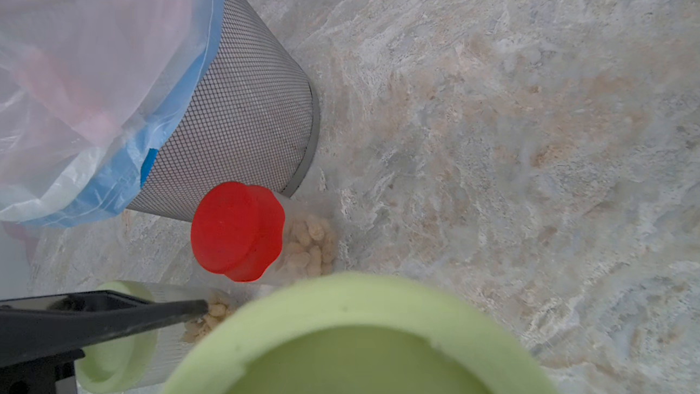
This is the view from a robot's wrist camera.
(1) Tell me if the red lid seen at (240, 215) is wider than 5 cm. Return a boolean.
Solution: true
(2) Next: overall length of the jar seen at (261, 240). (in cm)
Solution: Best guess, 13.3 cm.
(3) distance from camera to the jar seen at (261, 240)? (in cm)
Solution: It's 26.3 cm away.
(4) dist the red lid seen at (240, 215) to the jar seen at (261, 240)? (in cm)
Solution: I'd say 2.4 cm.
